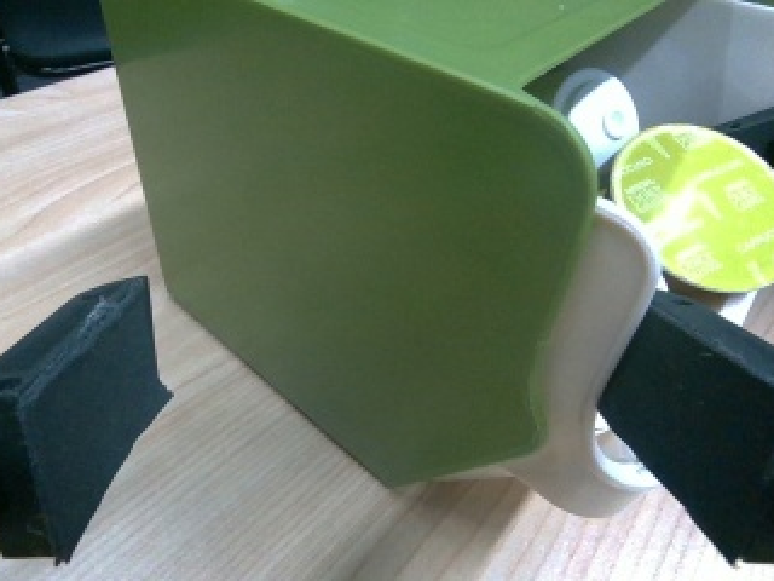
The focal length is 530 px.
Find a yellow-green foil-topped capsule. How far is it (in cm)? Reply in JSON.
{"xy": [707, 206], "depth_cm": 14.3}
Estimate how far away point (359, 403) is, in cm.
14.8
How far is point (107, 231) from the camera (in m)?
0.248
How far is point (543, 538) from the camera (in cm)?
15.7
